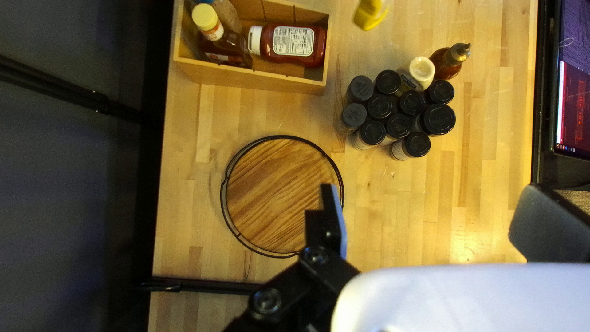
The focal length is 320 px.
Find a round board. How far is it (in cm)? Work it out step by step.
Position in the image: (277, 171)
Endpoints: (238, 238), (316, 146)
Size in the image = √((316 - 238)² + (238 - 146)²) = 121 px
Physical size ≈ 24.3 cm
Depth = focal length · physical size / size in the image = 320 · 24.3 / 121 = 64.3 cm
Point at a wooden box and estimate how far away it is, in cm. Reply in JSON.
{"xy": [285, 77], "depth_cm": 59.5}
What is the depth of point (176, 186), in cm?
67.7
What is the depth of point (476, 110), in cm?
66.8
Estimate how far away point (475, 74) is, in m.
0.67
